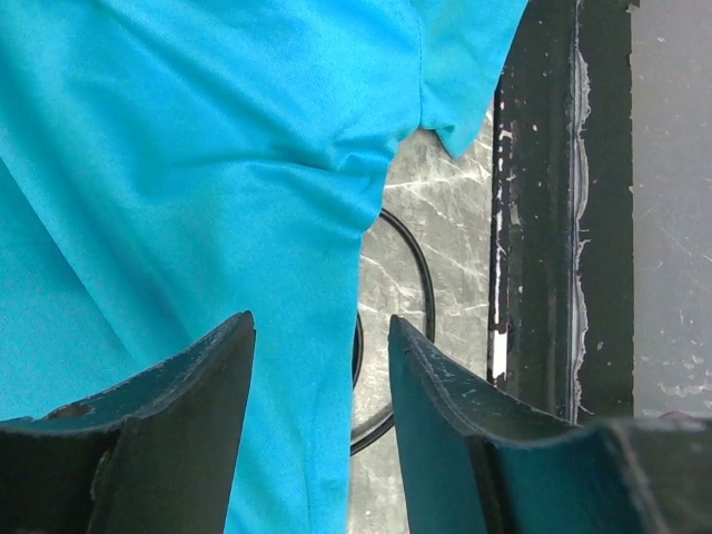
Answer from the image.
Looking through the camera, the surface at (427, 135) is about 327 mm away.
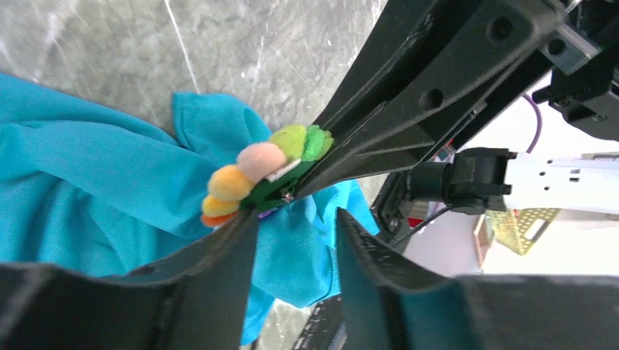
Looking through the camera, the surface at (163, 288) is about 52 mm away.
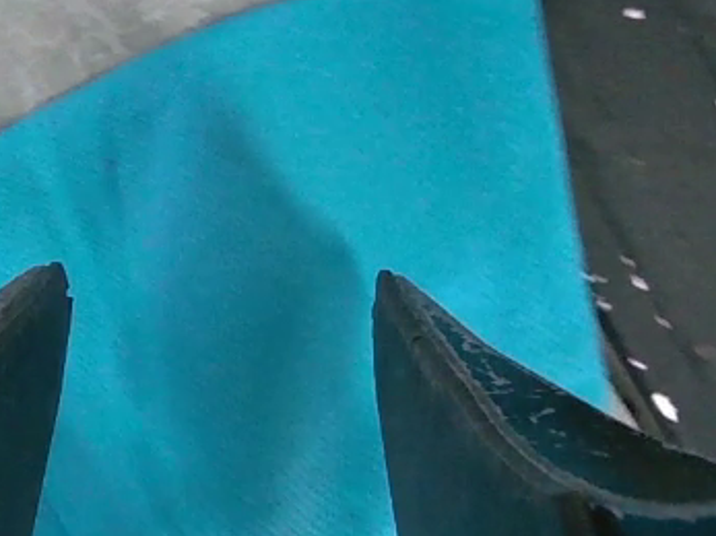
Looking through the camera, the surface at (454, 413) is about 92 mm away.
